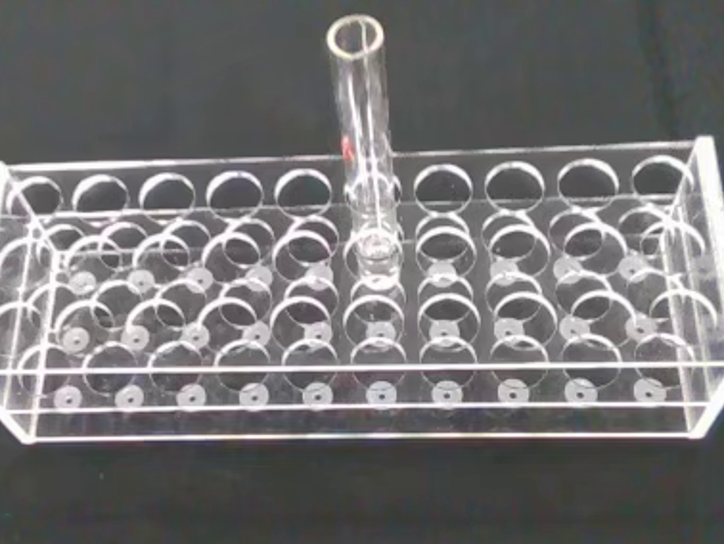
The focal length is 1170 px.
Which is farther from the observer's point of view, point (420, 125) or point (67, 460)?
point (420, 125)

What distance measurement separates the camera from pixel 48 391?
1.447 ft

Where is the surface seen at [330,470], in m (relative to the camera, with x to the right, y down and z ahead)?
(-0.012, 0.072, 0.429)

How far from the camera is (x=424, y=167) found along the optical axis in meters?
0.416

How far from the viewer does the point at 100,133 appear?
50.1cm

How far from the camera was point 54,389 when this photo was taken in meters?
0.441

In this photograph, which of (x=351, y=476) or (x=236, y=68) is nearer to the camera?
(x=351, y=476)

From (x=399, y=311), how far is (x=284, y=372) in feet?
0.161

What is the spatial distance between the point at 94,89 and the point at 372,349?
0.181 meters

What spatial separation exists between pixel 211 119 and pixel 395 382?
147 mm

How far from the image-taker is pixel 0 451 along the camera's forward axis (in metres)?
0.438

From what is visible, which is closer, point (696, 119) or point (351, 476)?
point (351, 476)

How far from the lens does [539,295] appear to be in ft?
1.453

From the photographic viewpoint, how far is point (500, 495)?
42.2 centimetres

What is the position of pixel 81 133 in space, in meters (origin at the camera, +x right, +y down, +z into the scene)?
(-0.122, -0.061, 0.502)

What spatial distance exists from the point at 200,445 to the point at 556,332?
13.8 centimetres

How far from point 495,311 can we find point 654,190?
0.256 feet

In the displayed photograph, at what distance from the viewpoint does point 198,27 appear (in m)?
0.525

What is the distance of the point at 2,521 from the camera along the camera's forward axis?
1.396 feet

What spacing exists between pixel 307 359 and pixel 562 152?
0.121m

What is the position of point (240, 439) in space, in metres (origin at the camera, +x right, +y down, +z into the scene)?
(-0.045, 0.062, 0.435)
